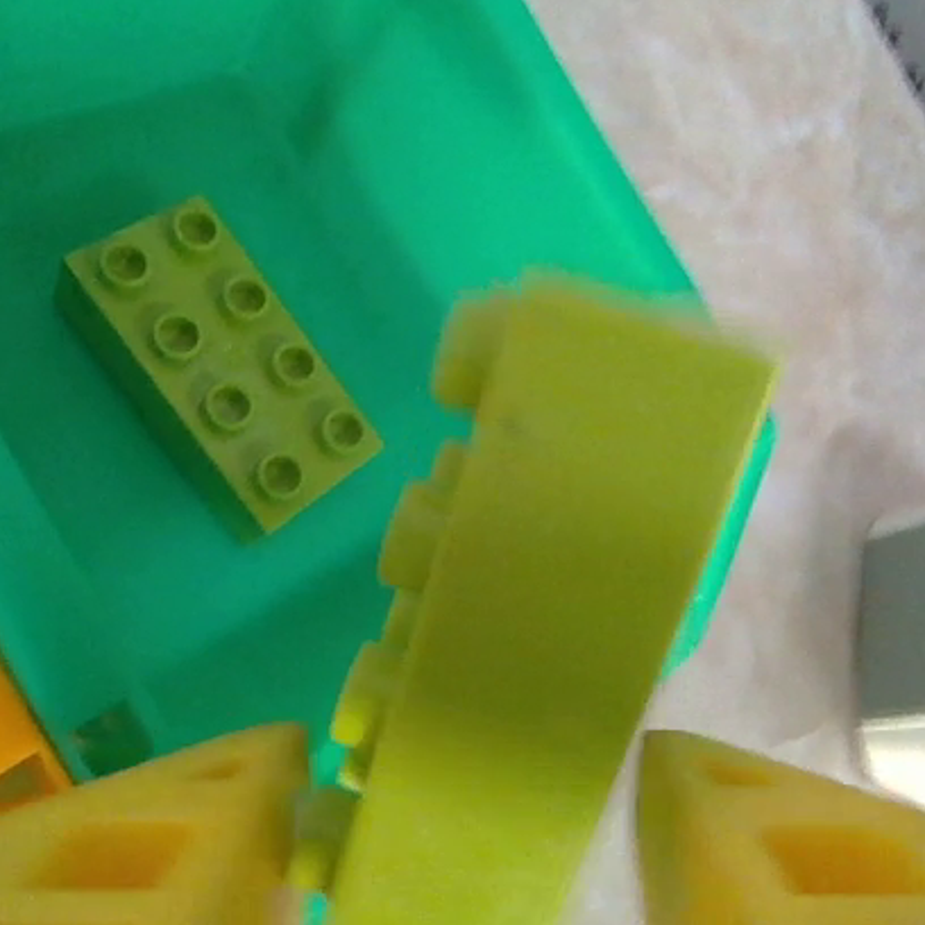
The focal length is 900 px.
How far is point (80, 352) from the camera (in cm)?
17.6
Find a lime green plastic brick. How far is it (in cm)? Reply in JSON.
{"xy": [166, 298], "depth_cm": 16.7}
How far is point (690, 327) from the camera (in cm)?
7.2
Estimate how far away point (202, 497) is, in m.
0.180
